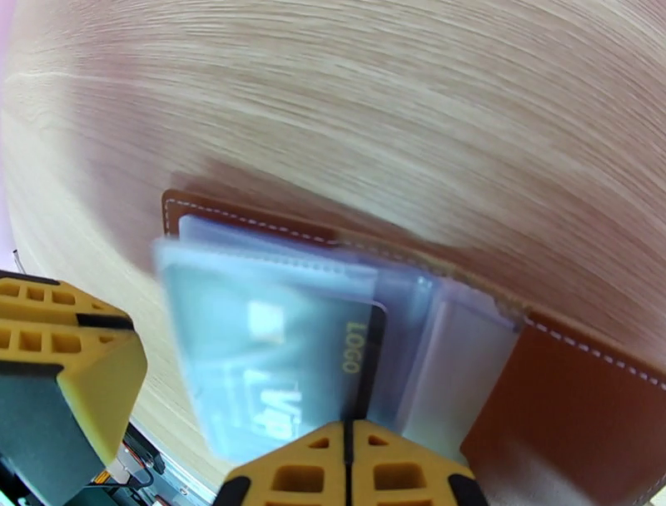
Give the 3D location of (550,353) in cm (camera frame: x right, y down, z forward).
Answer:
(4.4, 1.9, 6.3)

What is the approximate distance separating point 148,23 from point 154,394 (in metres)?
0.20

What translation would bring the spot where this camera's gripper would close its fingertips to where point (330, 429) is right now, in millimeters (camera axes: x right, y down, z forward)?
(-6, -7, -9)

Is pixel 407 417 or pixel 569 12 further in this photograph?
pixel 407 417

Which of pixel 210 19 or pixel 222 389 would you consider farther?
pixel 222 389

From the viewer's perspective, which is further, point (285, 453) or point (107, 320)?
point (107, 320)

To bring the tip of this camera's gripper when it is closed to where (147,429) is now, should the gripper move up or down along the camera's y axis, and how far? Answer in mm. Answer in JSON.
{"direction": "down", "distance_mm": 97}

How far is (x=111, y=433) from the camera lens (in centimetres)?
7.5

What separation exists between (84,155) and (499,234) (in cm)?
16.4

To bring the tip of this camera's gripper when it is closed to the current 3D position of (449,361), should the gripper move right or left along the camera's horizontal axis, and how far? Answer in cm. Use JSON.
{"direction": "right", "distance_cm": 2.1}

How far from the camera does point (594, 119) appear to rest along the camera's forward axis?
0.04 m

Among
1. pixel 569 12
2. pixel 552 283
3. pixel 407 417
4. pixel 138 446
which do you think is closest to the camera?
pixel 569 12

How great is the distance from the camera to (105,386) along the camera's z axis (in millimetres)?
74

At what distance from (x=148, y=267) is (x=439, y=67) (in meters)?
0.12

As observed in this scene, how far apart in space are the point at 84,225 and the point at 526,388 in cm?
19.7

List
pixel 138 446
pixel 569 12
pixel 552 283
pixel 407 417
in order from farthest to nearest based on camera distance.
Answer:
pixel 138 446
pixel 407 417
pixel 552 283
pixel 569 12

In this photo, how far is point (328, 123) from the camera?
0.07 m

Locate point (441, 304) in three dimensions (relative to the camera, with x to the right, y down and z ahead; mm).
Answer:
(20, 9, 70)

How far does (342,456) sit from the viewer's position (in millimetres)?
69

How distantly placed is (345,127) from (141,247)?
9.7 cm

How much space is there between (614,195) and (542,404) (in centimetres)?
4.8

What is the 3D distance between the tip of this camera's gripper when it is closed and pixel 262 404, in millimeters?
27

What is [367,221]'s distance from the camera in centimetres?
7.4

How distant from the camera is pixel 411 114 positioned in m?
0.06

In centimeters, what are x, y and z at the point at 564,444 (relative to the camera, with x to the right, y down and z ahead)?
(5.5, 4.6, 6.4)

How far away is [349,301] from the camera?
0.239ft

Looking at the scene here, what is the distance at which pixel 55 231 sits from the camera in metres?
0.17
